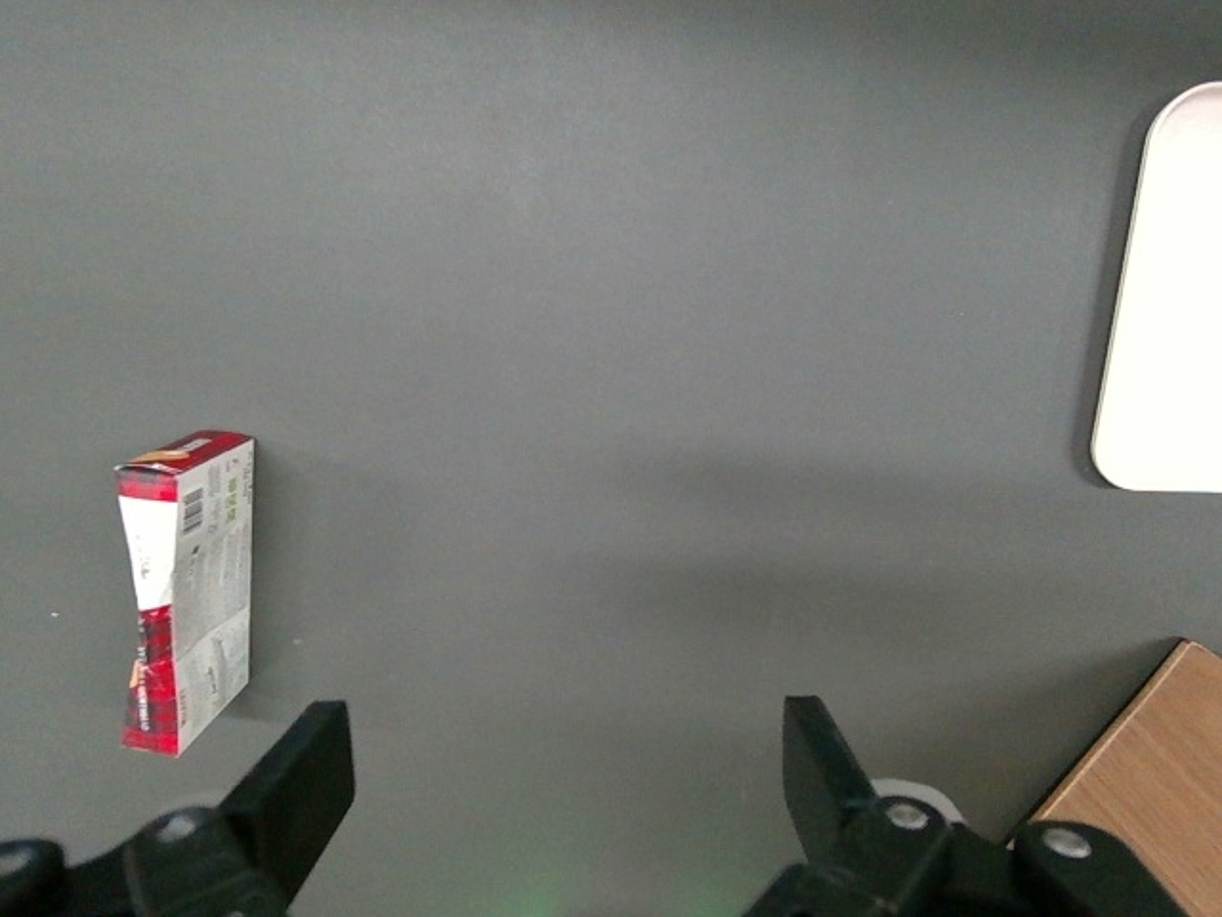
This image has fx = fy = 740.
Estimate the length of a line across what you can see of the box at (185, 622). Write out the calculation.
True size: about 22.4 cm
Opposite edges: (185, 438), (185, 749)
Size in pixels = 749 - 438 = 311 px
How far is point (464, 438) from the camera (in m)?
0.554
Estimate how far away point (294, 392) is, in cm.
55.2
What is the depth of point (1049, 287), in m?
0.507
